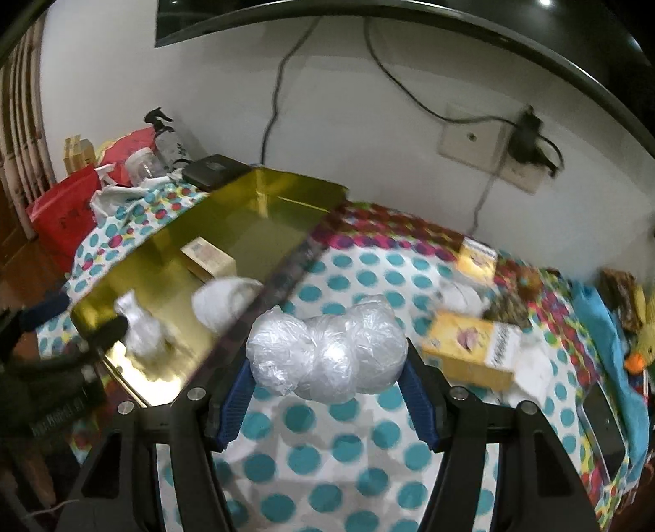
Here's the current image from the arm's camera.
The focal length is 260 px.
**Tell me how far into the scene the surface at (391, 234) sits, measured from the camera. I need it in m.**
0.362 m.

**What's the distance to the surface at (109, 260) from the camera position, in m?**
0.270 m.

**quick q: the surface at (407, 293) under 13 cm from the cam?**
No.

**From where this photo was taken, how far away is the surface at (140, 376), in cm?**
17.0 cm.

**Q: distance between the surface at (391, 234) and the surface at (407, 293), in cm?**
11.3 cm.

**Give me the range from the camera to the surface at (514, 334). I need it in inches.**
6.9 in.

